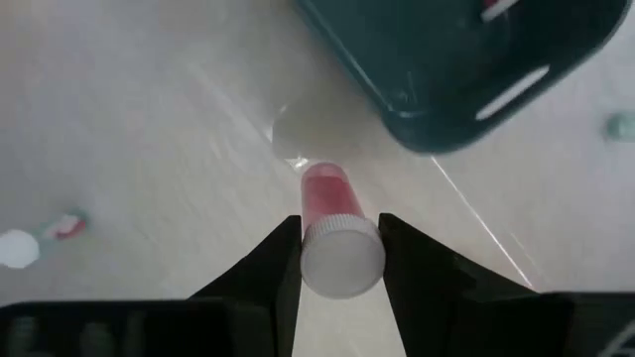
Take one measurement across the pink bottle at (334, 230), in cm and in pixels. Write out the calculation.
Actual size ≈ 2.2 cm
Edge pixels: (305, 230), (377, 230)
Apparent size = 377 - 305 = 72 px
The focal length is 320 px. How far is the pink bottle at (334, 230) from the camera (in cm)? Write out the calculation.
Depth = focal length × actual size / apparent size = 320 × 2.2 / 72 = 9.8 cm
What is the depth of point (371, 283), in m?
0.099
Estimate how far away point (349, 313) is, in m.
0.297
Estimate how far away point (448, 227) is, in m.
0.275
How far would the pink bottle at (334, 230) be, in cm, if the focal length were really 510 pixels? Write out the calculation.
Depth = focal length × actual size / apparent size = 510 × 2.2 / 72 = 15.6 cm
